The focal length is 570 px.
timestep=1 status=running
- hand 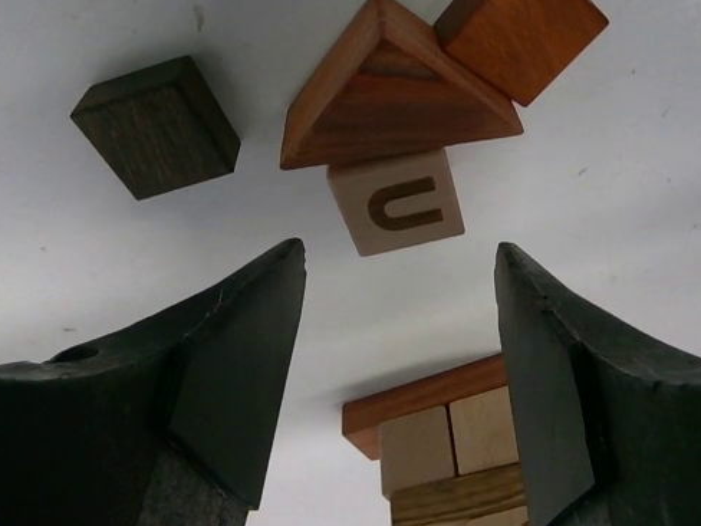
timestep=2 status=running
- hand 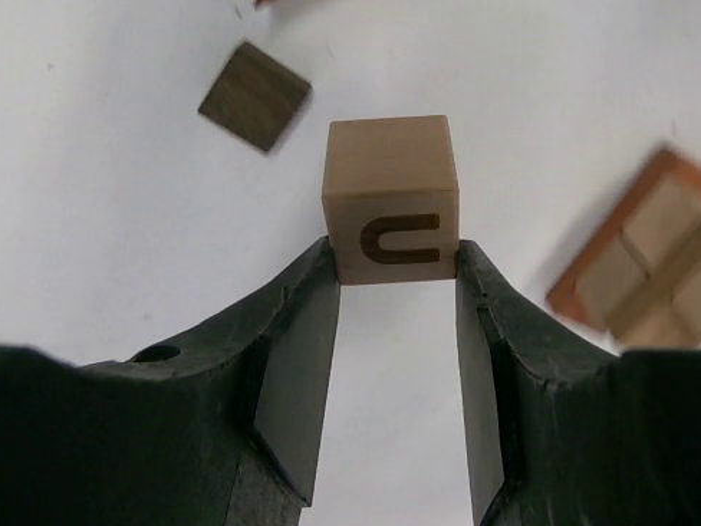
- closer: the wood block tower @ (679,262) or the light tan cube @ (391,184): the light tan cube
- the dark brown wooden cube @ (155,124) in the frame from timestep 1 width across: 32 millimetres
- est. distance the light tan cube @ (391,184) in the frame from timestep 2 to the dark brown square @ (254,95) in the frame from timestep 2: 97 millimetres
